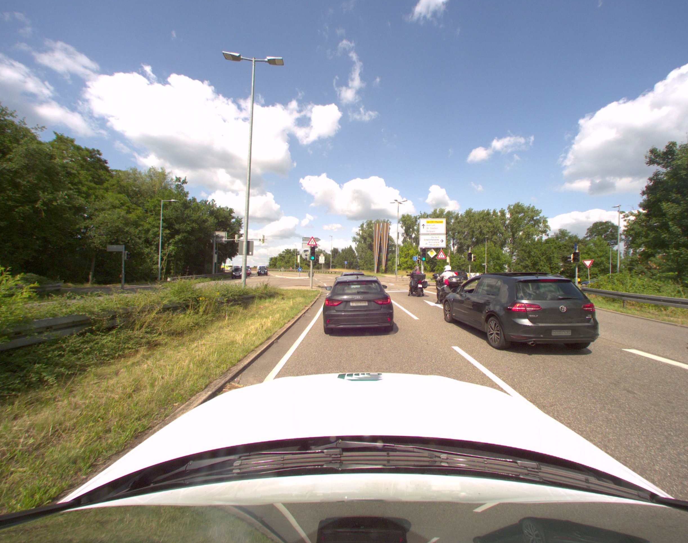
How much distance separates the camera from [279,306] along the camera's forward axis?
1055 centimetres

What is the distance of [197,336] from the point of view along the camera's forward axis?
5.58 m

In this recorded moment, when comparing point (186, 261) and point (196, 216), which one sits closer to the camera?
point (196, 216)

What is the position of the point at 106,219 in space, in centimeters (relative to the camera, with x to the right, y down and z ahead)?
(-1931, -424, 2320)

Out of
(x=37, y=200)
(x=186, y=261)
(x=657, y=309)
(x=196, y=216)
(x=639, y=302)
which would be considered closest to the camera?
(x=657, y=309)

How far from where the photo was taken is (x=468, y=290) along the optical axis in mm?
7165

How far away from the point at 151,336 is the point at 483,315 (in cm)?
642

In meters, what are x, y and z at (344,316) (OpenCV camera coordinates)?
(0.04, 1.01, 6.27)

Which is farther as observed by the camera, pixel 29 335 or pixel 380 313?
pixel 380 313

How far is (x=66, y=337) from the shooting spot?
384 centimetres

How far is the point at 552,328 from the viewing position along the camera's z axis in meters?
4.52

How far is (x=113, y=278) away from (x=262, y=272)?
27.3m

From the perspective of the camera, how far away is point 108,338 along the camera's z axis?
4250 millimetres

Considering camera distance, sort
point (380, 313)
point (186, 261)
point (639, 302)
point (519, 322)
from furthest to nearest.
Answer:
point (186, 261) → point (639, 302) → point (380, 313) → point (519, 322)

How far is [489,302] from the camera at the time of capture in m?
5.48

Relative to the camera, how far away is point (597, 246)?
67.4 m

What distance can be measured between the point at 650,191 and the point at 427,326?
2617 centimetres

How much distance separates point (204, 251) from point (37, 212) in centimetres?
2679

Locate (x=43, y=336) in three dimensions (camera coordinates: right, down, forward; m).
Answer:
(-3.76, 0.80, 3.61)

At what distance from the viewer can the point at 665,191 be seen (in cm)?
1940

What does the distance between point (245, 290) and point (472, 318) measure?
25.6ft

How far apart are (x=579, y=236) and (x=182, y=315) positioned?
99.5m

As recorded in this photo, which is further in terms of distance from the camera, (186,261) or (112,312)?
(186,261)
